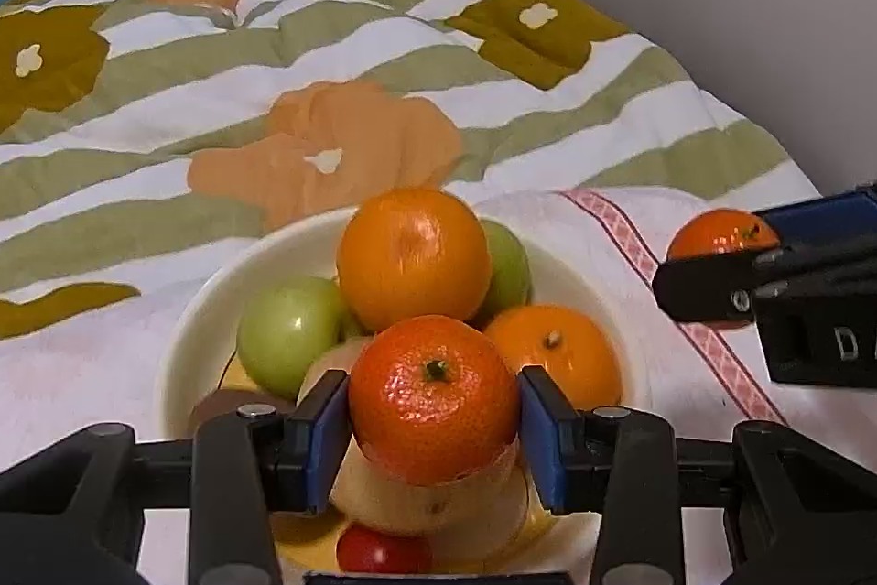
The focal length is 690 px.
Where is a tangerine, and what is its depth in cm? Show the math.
Location: (415, 250)
Edge pixels: (337, 266), (487, 247)
Span in the image = √((487 − 337)² + (266 − 247)²) = 151 px
Real span ≈ 5.5 cm
Distance from the camera = focal length × real span / span in the image = 690 × 5.5 / 151 = 25.1 cm
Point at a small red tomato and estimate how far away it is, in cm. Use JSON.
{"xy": [364, 551], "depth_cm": 21.1}
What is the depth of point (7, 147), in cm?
68.5
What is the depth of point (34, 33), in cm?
78.9
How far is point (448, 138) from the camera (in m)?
0.70
